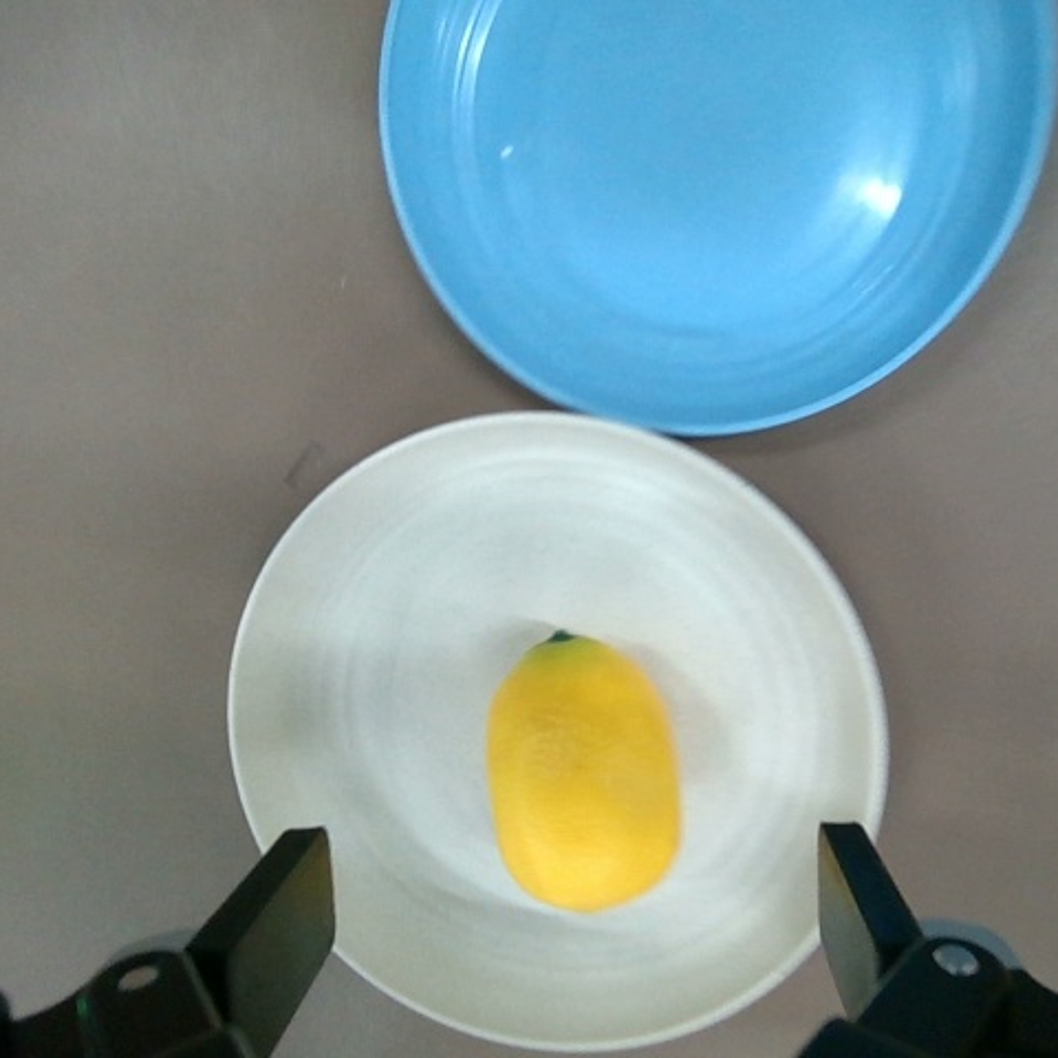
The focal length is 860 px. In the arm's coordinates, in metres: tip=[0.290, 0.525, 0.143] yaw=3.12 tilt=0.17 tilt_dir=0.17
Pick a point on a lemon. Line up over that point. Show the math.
Lemon: at (583, 772)
Where the gripper would land: (662, 642)
Gap right in the picture ≈ -0.016 m
Gap up in the picture ≈ -0.024 m
Picture right, in the arm's axes = (cos(yaw), sin(yaw)) = (cos(3.12), sin(3.12)) = (-1.000, 0.022)
Picture up, in the arm's axes = (-sin(yaw), cos(yaw)) = (-0.022, -1.000)
Move = gap right * picture right + gap up * picture up = -0.016 * (-1.000, 0.022) + (-0.024) * (-0.022, -1.000) = (0.017, 0.024) m
Goal = tip + move = (0.290, 0.525) + (0.017, 0.024) = (0.307, 0.549) m
Length of the move = sqrt(0.017^2 + 0.024^2) = 0.029 m
Lined up already (within 0.02 m)? 0.029 >= 0.02, so no
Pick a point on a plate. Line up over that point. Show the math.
Plate: at (362, 640)
Where the gripper would land: (662, 642)
Gap right in the picture ≈ -0.109 m
Gap up in the picture ≈ 0.000 m
Picture right, in the arm's axes = (cos(yaw), sin(yaw)) = (cos(3.12), sin(3.12)) = (-1.000, 0.022)
Picture up, in the arm's axes = (-sin(yaw), cos(yaw)) = (-0.022, -1.000)
Move = gap right * picture right + gap up * picture up = -0.109 * (-1.000, 0.022) + 0.000 * (-0.022, -1.000) = (0.109, -0.002) m
Goal = tip + move = (0.290, 0.525) + (0.109, -0.002) = (0.399, 0.523) m
Length of the move = sqrt(0.109^2 + (-0.002)^2) = 0.109 m
Lined up already (within 0.02 m)? 0.109 >= 0.02, so no
